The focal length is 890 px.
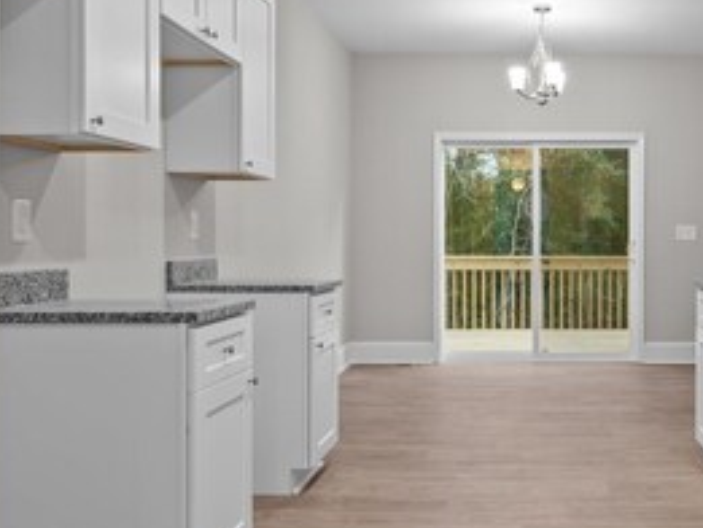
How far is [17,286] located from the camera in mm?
2829

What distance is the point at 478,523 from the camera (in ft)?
10.8

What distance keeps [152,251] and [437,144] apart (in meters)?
4.08

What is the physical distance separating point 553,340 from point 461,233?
3.96ft

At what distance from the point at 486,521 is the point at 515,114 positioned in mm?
4665

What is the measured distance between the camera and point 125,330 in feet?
8.17

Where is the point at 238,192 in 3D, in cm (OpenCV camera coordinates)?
(-55, -37, 480)

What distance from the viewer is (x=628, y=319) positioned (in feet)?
23.8

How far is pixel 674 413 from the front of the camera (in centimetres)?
501

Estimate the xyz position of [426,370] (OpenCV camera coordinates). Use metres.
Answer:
(0.61, 0.83, 7.05)

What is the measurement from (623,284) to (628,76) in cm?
176

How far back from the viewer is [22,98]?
253cm

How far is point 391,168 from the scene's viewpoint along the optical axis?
756 centimetres

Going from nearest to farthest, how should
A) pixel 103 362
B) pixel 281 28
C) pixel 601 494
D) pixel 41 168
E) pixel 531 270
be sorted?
pixel 103 362
pixel 41 168
pixel 601 494
pixel 281 28
pixel 531 270

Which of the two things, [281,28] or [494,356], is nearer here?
[281,28]

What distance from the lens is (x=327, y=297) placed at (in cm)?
407

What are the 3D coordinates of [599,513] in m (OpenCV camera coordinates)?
(0.94, 0.95, 3.30)

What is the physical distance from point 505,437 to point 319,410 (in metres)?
1.19

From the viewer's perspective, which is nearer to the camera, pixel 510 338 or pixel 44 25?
pixel 44 25

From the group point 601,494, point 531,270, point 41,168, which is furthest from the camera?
point 531,270

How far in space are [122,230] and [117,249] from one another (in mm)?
85

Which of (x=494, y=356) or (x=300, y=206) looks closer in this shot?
(x=300, y=206)

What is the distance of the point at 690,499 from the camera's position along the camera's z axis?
3.38 metres
